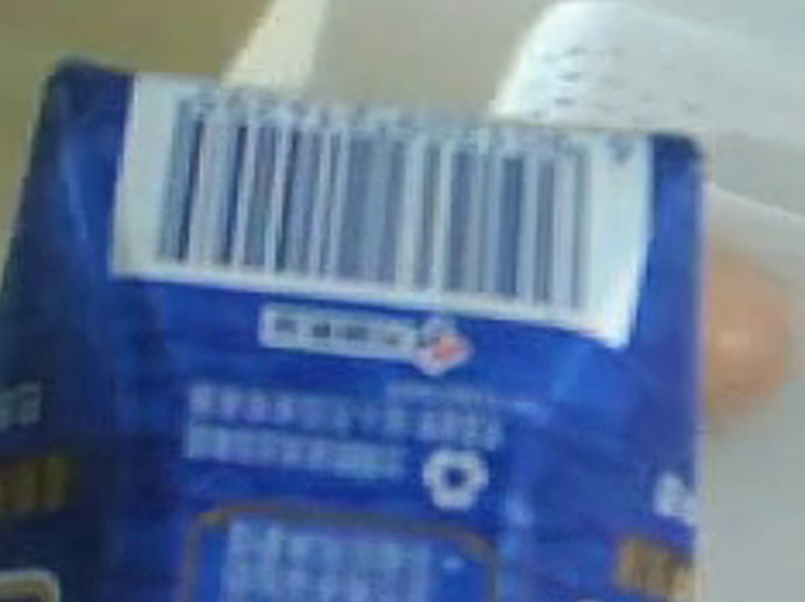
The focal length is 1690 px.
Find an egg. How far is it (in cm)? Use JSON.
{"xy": [744, 301], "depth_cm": 40.6}
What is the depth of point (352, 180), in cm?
10.0
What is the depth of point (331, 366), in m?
0.096
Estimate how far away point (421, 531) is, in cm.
9.3
